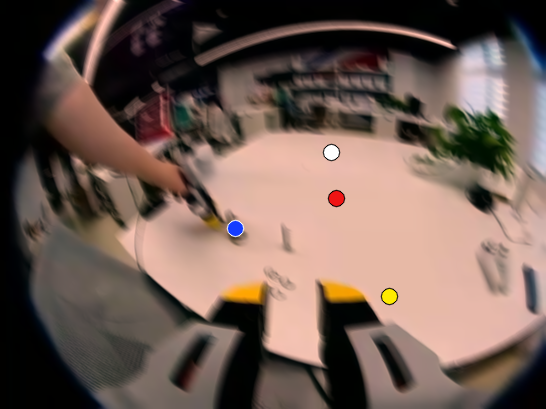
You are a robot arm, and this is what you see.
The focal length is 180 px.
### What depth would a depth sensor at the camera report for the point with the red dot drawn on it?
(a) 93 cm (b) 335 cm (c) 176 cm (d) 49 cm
(d)

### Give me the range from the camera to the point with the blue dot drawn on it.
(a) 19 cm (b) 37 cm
(b)

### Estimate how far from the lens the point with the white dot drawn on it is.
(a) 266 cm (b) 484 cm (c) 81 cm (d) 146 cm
(c)

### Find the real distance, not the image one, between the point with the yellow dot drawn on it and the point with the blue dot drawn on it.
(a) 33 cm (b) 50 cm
(a)

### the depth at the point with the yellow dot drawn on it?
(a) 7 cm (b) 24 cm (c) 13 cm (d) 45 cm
(b)

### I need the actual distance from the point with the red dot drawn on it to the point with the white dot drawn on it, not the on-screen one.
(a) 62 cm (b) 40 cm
(b)

